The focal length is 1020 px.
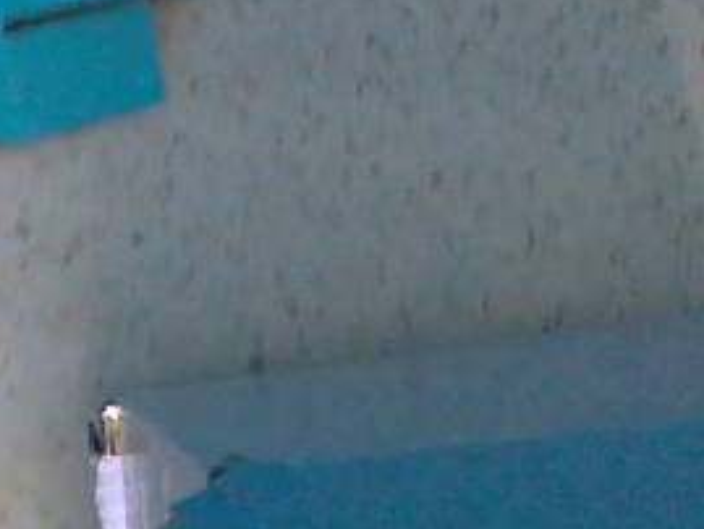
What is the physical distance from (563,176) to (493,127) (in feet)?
0.072

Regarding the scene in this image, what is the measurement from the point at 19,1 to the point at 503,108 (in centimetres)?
12.0

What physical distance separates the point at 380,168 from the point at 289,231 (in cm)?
2.8

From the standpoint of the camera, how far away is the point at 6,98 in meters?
0.208

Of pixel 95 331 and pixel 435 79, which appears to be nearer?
pixel 95 331

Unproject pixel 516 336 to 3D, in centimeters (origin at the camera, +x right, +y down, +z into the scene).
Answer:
(3.8, 1.7, 25.6)

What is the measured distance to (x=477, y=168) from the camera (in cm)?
25.6

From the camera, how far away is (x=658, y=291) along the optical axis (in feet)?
0.886

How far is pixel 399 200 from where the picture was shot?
24.8 cm

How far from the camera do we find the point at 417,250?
24.9 centimetres

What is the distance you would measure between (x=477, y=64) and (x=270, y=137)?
0.056 metres

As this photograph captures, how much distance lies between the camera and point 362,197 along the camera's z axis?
0.804ft

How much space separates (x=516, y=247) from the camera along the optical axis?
0.846 ft

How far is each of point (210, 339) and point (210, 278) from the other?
14 millimetres

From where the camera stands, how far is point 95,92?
22.0 centimetres

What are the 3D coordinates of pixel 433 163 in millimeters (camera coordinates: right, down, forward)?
(19, -24, 252)

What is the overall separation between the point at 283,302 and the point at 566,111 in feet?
0.288

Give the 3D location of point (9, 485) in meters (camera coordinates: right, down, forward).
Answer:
(-0.073, 0.048, 0.212)

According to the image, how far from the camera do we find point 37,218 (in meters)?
0.219
